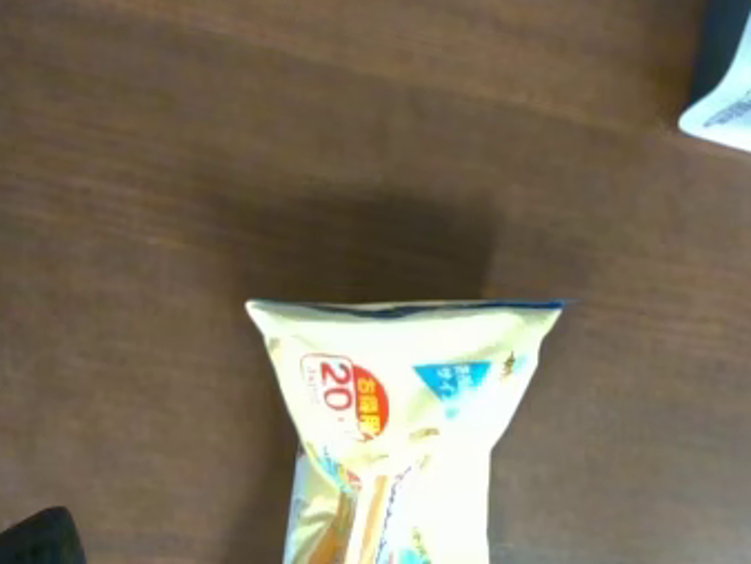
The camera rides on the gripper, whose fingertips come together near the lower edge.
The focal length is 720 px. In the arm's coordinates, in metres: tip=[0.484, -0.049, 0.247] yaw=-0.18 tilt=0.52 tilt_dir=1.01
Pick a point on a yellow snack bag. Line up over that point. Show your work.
Yellow snack bag: at (405, 376)
Going straight down, the gripper lands at: (341, 389)
Offset right in the picture ≈ 0.026 m
Offset up in the picture ≈ 0.005 m
Picture right, in the arm's axes = (cos(yaw), sin(yaw)) = (cos(-0.18), sin(-0.18)) = (0.984, -0.179)
Picture up, in the arm's axes = (-sin(yaw), cos(yaw)) = (0.179, 0.984)
Move = offset right × picture right + offset up × picture up = 0.026 × (0.984, -0.179) + 0.005 × (0.179, 0.984) = (0.026, 0.000) m
Goal = tip + move = (0.484, -0.049) + (0.026, 0.000) = (0.510, -0.049) m
Distance to move = √(0.026² + 0.000²) = 0.026 m
Lined up before the move (within 0.02 m)? 0.026 ≥ 0.02, so no
